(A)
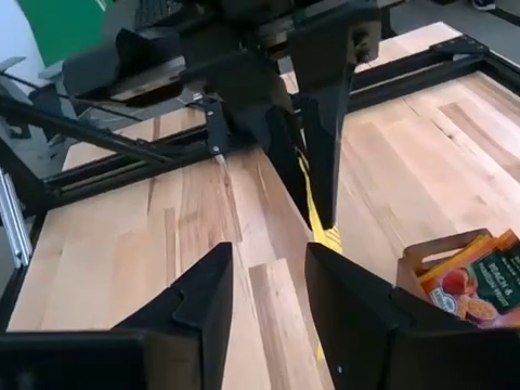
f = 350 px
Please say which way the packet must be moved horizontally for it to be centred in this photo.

Left

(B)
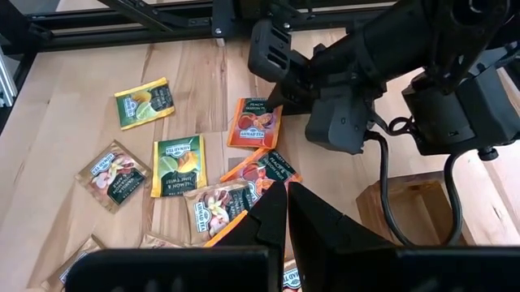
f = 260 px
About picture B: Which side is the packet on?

Left

